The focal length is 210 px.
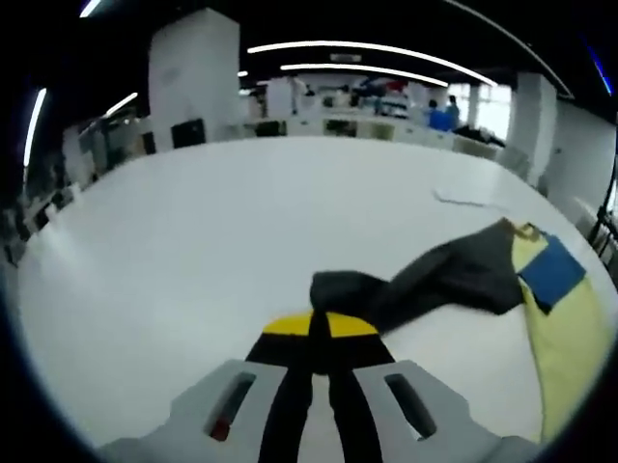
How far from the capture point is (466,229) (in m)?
0.283

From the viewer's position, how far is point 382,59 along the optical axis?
13.871 ft

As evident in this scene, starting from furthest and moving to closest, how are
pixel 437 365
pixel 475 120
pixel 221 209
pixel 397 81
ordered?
pixel 397 81 → pixel 475 120 → pixel 221 209 → pixel 437 365

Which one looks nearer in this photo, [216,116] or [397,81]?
[216,116]

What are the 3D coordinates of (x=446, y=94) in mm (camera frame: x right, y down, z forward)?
(3946, -4046, 4343)

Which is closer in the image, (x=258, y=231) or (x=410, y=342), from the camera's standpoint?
(x=410, y=342)

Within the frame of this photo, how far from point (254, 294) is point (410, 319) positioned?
0.153 m

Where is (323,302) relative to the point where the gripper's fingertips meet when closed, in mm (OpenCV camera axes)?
(6, -1, 3)

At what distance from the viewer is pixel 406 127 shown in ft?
6.241

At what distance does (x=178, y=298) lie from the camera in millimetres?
176

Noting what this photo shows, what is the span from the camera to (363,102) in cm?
484.3

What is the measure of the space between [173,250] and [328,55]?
6.461 m

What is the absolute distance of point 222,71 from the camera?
198.3 centimetres

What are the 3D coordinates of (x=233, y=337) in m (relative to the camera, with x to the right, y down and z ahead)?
(-0.073, 0.096, 0.150)

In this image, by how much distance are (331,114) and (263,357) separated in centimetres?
248.8

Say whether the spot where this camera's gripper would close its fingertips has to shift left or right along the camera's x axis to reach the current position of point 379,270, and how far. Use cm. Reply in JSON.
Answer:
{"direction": "right", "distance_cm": 7.2}

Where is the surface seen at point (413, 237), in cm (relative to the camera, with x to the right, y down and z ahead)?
(13.6, 1.5, 26.7)

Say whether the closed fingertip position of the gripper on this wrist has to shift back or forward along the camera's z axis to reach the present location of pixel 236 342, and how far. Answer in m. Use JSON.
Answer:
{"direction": "forward", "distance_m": 0.021}

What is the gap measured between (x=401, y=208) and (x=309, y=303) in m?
0.237

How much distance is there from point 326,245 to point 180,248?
0.209 meters

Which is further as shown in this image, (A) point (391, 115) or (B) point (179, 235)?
(A) point (391, 115)

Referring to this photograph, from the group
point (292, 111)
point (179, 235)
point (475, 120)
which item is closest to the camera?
point (179, 235)

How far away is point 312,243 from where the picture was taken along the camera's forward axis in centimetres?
25.9

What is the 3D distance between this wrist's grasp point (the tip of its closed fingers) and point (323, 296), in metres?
0.010

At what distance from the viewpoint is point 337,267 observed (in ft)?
0.735

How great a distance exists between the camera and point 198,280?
201 millimetres

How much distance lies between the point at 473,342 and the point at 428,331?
0.177 feet
